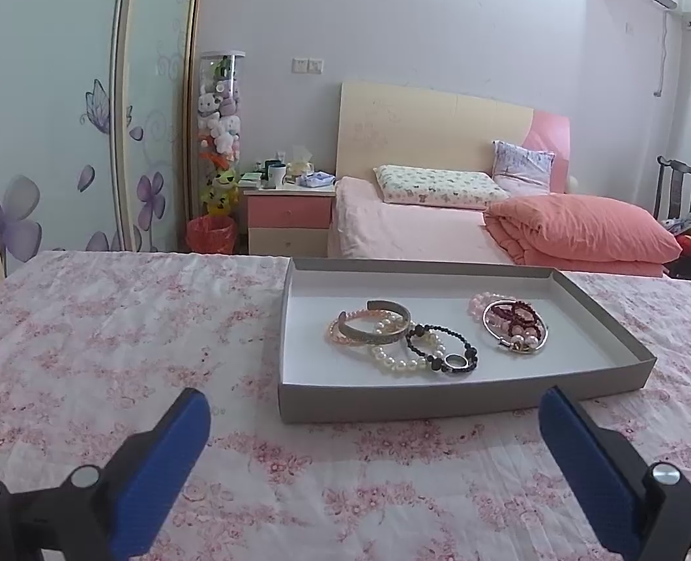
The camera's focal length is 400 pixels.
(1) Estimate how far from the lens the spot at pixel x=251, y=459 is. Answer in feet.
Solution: roughly 0.8ft
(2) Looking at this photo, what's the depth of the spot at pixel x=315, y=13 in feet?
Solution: roughly 6.2ft
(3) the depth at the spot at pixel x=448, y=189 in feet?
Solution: roughly 6.2ft
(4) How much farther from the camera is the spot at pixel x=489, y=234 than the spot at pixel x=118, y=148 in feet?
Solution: roughly 1.0ft
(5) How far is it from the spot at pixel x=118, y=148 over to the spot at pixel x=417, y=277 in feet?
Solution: roughly 4.6ft
